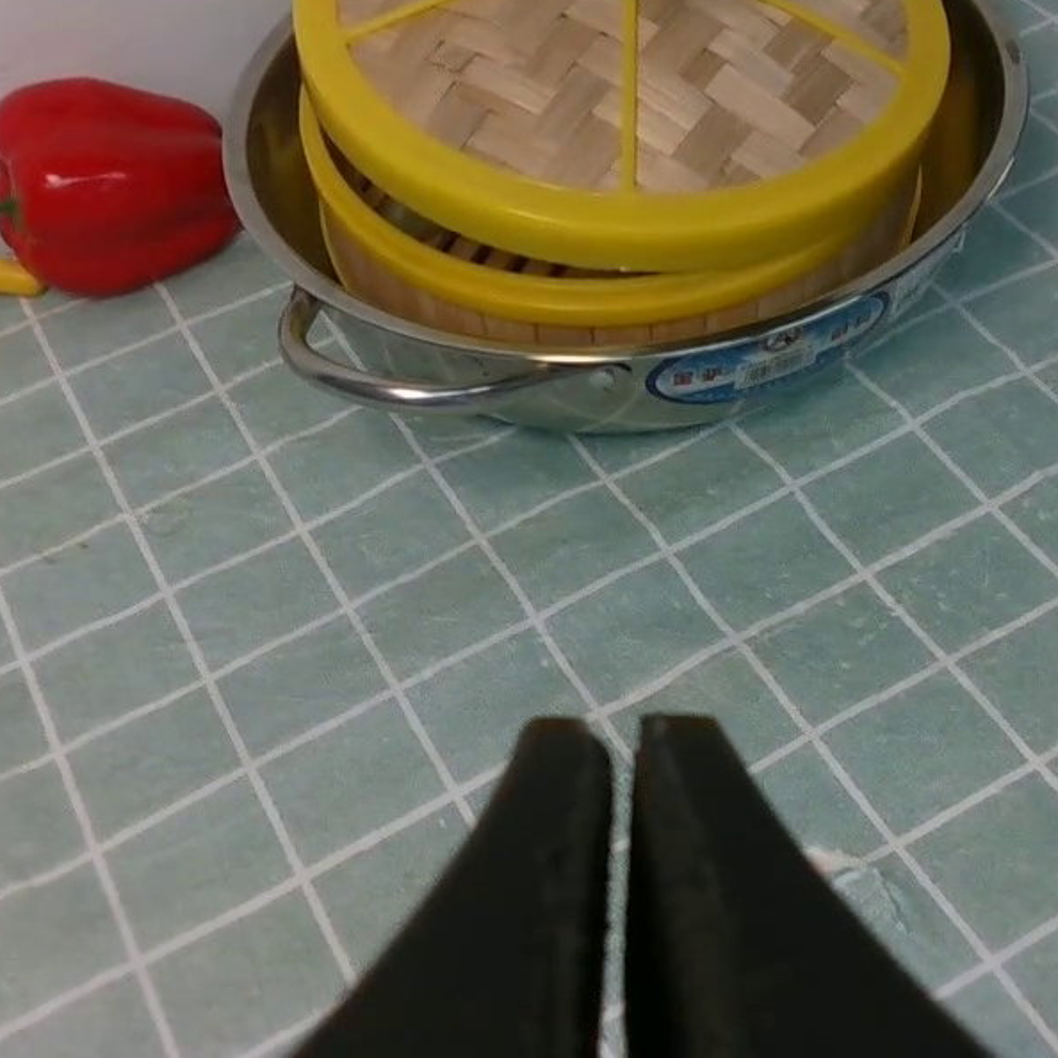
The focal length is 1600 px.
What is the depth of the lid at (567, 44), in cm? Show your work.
True size ≈ 20.7 cm
Edges: (294, 8), (940, 95)
Size in pixels = √((940 − 294)² + (95 − 8)²) = 652 px
Distance = focal length × true size / size in pixels = 1600 × 20.7 / 652 = 50.8 cm
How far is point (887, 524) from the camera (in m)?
0.51
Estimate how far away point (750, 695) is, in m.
0.47
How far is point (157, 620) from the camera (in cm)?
50.5
